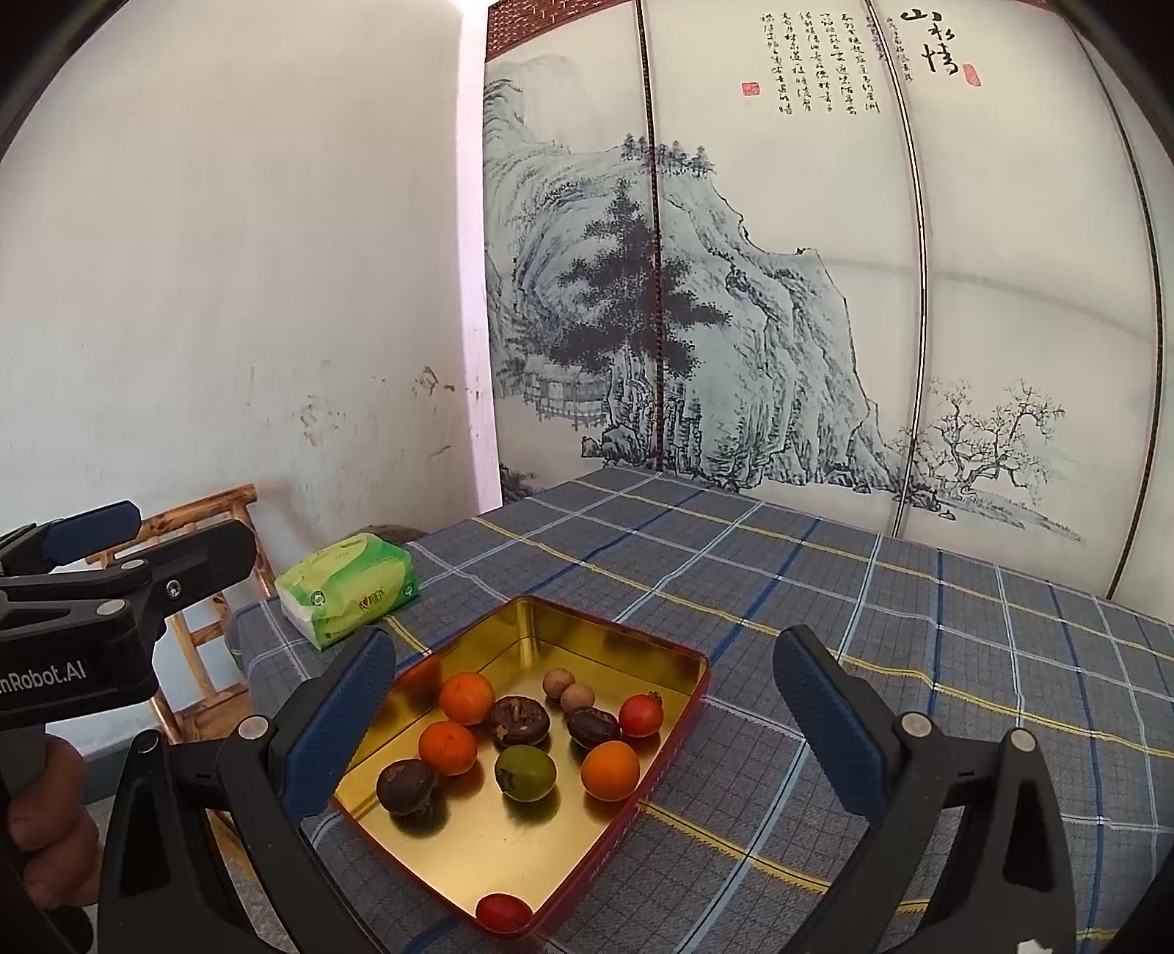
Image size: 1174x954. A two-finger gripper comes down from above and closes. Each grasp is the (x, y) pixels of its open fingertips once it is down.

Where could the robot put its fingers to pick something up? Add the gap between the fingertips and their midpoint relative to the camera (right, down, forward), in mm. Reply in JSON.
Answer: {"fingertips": [[483, 791], [573, 778]], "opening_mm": 58, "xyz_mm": [-35, 180, 242]}

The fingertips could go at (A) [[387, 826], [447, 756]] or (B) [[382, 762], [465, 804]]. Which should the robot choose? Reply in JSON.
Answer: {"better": "B", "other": "finger_hits_object"}

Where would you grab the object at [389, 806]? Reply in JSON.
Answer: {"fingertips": [[398, 745], [483, 805]]}

